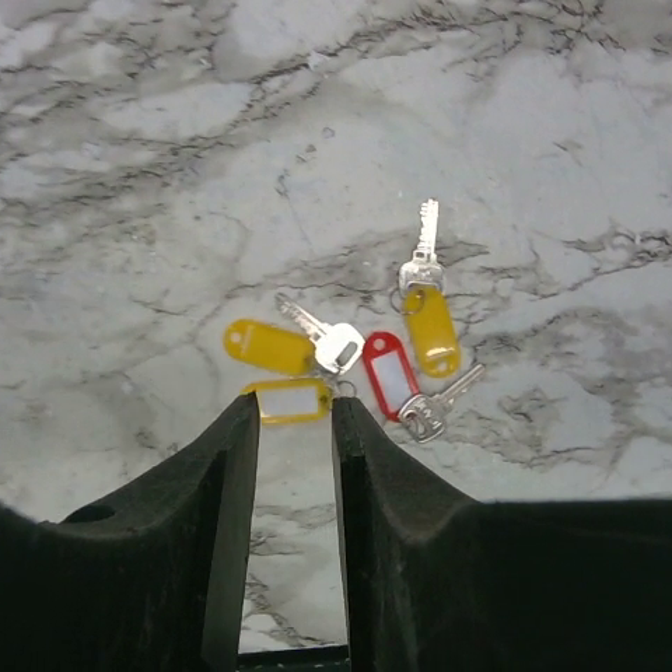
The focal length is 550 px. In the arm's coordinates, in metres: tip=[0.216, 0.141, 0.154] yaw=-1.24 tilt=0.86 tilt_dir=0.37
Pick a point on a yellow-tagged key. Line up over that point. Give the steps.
Yellow-tagged key: pixel (287, 402)
Where the gripper would land: (313, 368)
Error right in the image ≈ -0.015 m
Error up in the image ≈ -0.018 m
Image right, in the arm's axes = (cos(yaw), sin(yaw)) = (cos(-1.24), sin(-1.24)) = (0.325, -0.946)
Image up, in the arm's axes = (-sin(yaw), cos(yaw)) = (0.946, 0.325)
Move = error right × image right + error up × image up = -0.015 × (0.325, -0.946) + (-0.018) × (0.946, 0.325) = (-0.022, 0.008) m
New position = tip + move = (0.216, 0.141) + (-0.022, 0.008) = (0.194, 0.149) m
Length of the move = √((-0.022)² + 0.008²) = 0.023 m
Lined up already (within 0.02 m)? 0.023 ≥ 0.02, so no
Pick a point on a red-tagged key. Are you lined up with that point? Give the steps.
Red-tagged key: pixel (391, 374)
Where the gripper would land: (313, 368)
Error right in the image ≈ 0.040 m
Error up in the image ≈ -0.004 m
Image right, in the arm's axes = (cos(yaw), sin(yaw)) = (cos(-1.24), sin(-1.24)) = (0.325, -0.946)
Image up, in the arm's axes = (-sin(yaw), cos(yaw)) = (0.946, 0.325)
Move = error right × image right + error up × image up = 0.040 × (0.325, -0.946) + (-0.004) × (0.946, 0.325) = (0.009, -0.039) m
New position = tip + move = (0.216, 0.141) + (0.009, -0.039) = (0.225, 0.102) m
Length of the move = √(0.009² + (-0.039)²) = 0.040 m
Lined up (within 0.02 m)? 0.040 ≥ 0.02, so no
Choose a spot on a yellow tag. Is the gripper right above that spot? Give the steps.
Yellow tag: pixel (424, 308)
Where the gripper would land: (313, 368)
Error right in the image ≈ 0.057 m
Error up in the image ≈ 0.030 m
Image right, in the arm's axes = (cos(yaw), sin(yaw)) = (cos(-1.24), sin(-1.24)) = (0.325, -0.946)
Image up, in the arm's axes = (-sin(yaw), cos(yaw)) = (0.946, 0.325)
Move = error right × image right + error up × image up = 0.057 × (0.325, -0.946) + 0.030 × (0.946, 0.325) = (0.047, -0.044) m
New position = tip + move = (0.216, 0.141) + (0.047, -0.044) = (0.263, 0.097) m
Length of the move = √(0.047² + (-0.044)²) = 0.064 m
Lined up (within 0.02 m)? 0.064 ≥ 0.02, so no
